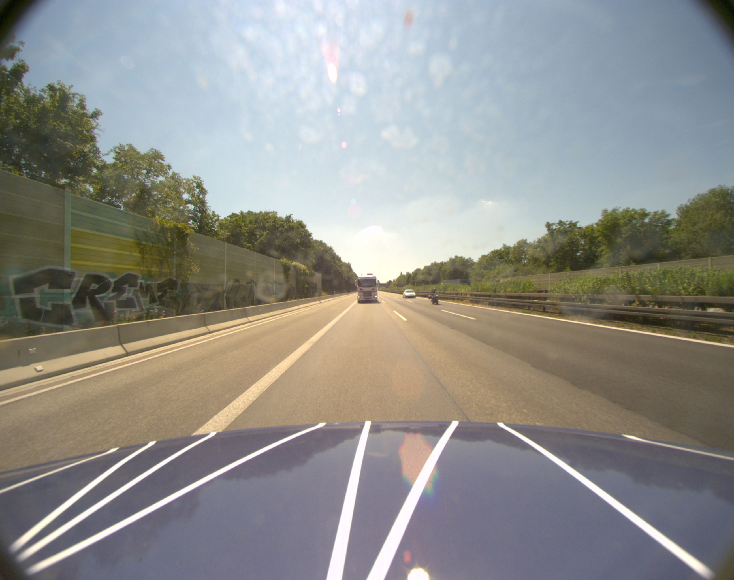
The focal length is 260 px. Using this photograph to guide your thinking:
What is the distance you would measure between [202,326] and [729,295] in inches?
668

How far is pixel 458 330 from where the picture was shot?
33.4 ft

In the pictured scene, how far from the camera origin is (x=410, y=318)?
1452cm

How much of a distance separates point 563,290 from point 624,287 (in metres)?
3.28

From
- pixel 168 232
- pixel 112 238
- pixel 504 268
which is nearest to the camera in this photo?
pixel 112 238

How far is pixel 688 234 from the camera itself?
92.4 ft

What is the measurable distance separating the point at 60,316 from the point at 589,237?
62.3m

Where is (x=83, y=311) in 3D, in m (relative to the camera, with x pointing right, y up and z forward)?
(-8.68, -0.56, 7.85)

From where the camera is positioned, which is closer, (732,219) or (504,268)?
(732,219)

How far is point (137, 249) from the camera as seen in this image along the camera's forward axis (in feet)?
31.7

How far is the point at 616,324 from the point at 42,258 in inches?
743

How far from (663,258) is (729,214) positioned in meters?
7.93

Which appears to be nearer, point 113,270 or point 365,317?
point 113,270

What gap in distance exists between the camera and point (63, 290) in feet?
24.2

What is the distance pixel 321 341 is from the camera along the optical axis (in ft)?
28.5

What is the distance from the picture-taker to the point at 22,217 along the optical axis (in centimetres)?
651

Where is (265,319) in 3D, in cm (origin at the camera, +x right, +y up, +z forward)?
(-632, -160, 1583)

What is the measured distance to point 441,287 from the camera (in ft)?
115

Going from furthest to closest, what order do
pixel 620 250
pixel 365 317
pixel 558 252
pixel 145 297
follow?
pixel 558 252
pixel 620 250
pixel 365 317
pixel 145 297

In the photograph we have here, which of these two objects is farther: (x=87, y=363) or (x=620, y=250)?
(x=620, y=250)

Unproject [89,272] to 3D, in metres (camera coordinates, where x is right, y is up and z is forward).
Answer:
(-8.72, 0.64, 8.06)

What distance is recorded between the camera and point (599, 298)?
35.9 ft

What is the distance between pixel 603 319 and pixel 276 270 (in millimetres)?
22646
